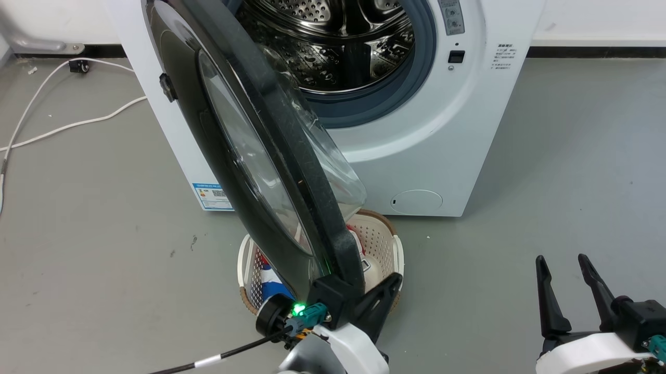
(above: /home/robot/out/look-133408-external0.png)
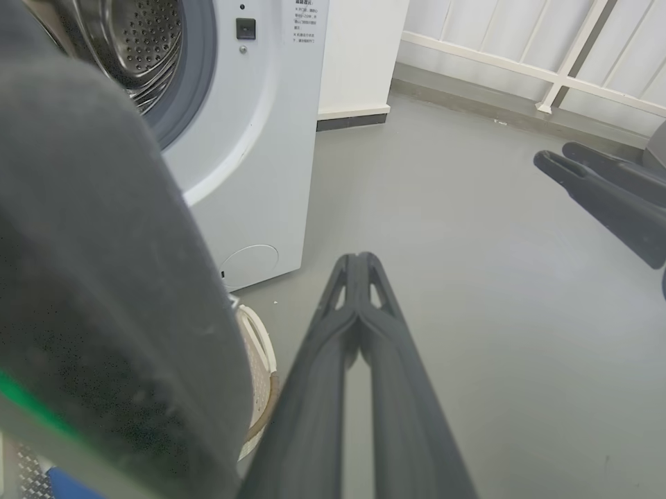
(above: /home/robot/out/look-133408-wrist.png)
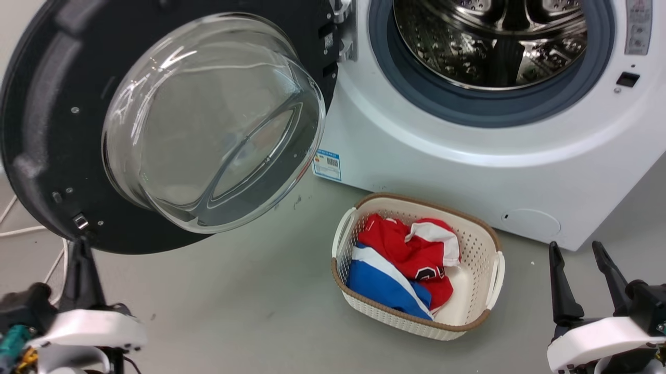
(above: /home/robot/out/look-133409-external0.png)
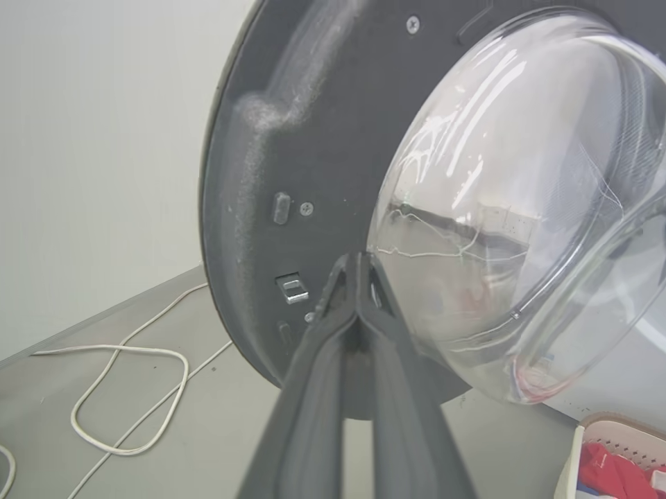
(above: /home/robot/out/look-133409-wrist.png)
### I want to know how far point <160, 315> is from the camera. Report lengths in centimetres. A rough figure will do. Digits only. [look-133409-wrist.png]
92

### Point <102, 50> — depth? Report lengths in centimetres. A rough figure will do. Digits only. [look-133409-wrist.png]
66

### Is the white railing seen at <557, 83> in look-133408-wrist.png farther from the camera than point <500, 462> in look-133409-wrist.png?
yep

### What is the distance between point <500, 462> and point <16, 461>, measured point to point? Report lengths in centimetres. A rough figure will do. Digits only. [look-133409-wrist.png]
83

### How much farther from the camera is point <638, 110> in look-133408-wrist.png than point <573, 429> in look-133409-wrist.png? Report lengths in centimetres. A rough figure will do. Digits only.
86

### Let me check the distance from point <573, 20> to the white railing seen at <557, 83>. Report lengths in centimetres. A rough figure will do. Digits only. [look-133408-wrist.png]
27

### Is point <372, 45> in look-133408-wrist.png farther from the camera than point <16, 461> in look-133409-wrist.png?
yep

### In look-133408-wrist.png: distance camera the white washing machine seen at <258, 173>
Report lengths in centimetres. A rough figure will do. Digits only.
52

